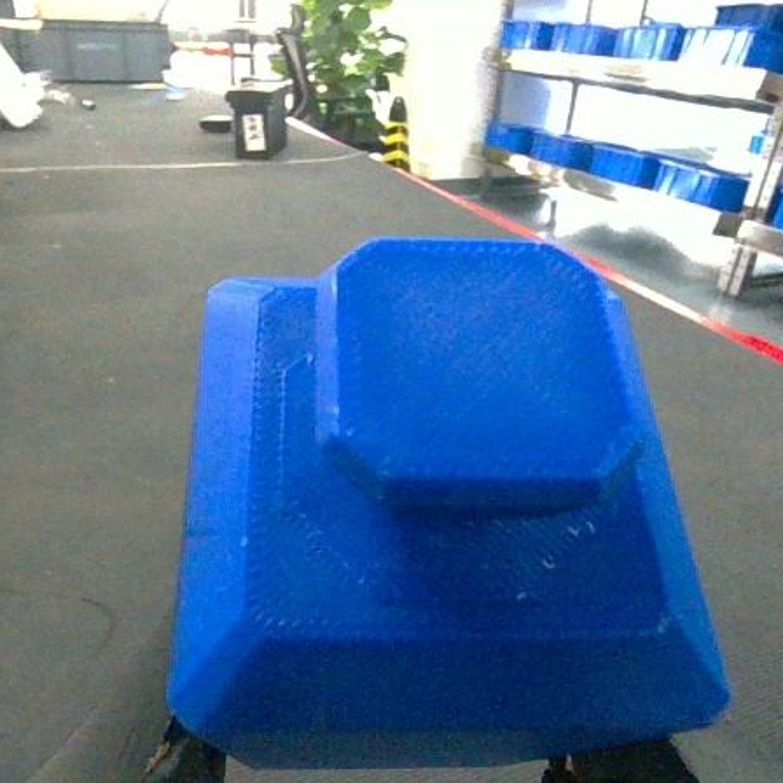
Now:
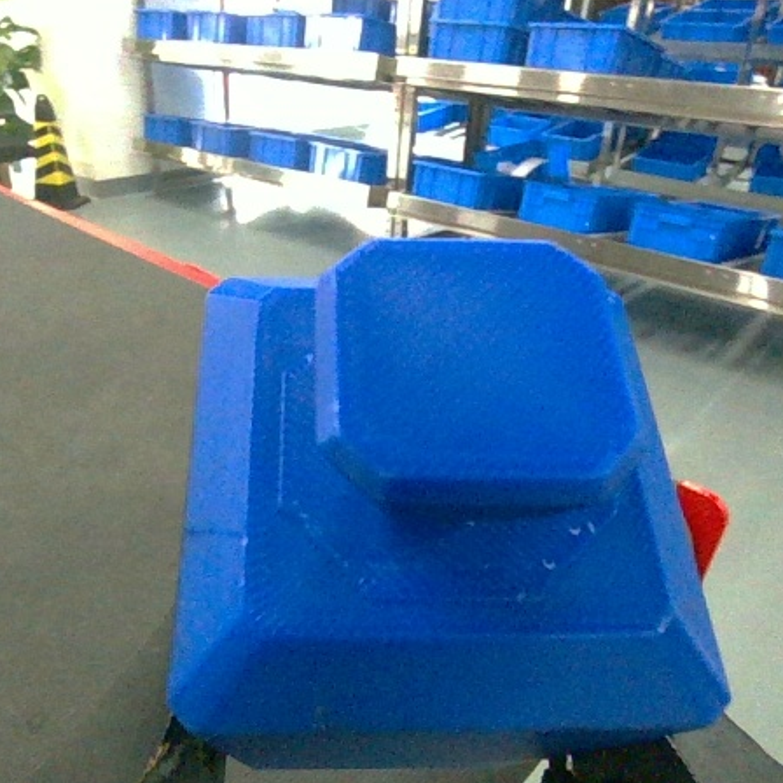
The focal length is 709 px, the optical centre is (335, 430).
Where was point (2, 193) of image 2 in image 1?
[407, 177]
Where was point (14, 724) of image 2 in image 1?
hidden
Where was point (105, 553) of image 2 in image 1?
hidden
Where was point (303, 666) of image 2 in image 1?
on the gripper
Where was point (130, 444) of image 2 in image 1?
hidden
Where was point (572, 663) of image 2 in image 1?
on the gripper
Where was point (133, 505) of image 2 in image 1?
hidden
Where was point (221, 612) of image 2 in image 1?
on the gripper
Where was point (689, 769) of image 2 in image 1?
on the gripper
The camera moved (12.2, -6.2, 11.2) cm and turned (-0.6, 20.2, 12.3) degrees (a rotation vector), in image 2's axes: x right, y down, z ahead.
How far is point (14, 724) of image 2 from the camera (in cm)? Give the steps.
Match in image 1: hidden, so can't triangulate
Estimated depth ~ 31.5 cm
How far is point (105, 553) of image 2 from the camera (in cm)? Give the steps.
Match in image 1: hidden, so can't triangulate
Estimated depth ~ 41.9 cm
